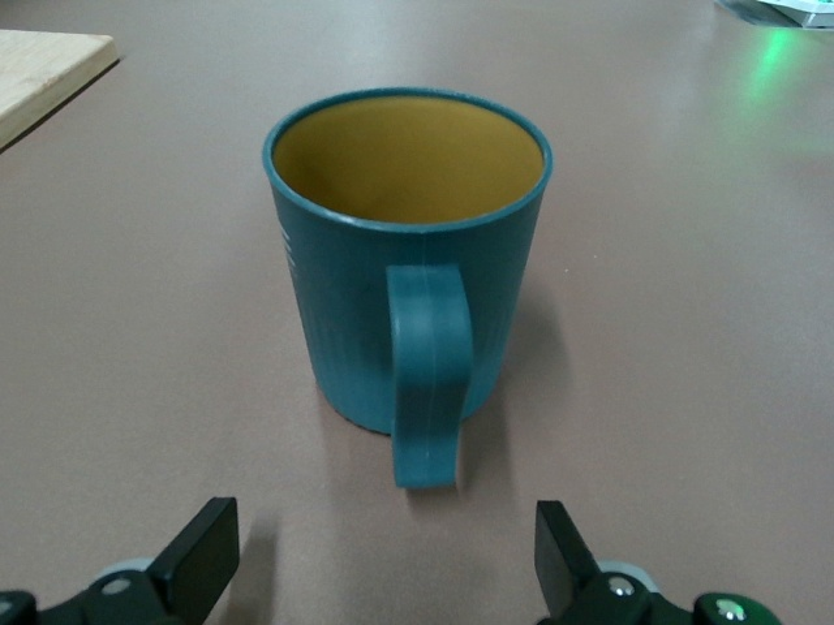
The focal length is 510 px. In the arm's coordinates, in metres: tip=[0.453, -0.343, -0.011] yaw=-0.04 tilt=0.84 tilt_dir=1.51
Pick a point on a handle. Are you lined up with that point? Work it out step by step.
Handle: at (430, 371)
Where the gripper would land, going straight down: (389, 508)
Offset right in the image ≈ 0.011 m
Offset up in the image ≈ 0.003 m
Image right, in the arm's axes = (cos(yaw), sin(yaw)) = (cos(-0.04), sin(-0.04)) = (0.999, -0.040)
Image up, in the arm's axes = (-sin(yaw), cos(yaw)) = (0.040, 0.999)
Move = offset right × image right + offset up × image up = 0.011 × (0.999, -0.040) + 0.003 × (0.040, 0.999) = (0.011, 0.003) m
Goal = tip + move = (0.453, -0.343) + (0.011, 0.003) = (0.464, -0.340) m
Distance to move = √(0.011² + 0.003²) = 0.011 m
Lined up (within 0.02 m)? 0.011 < 0.02, so yes
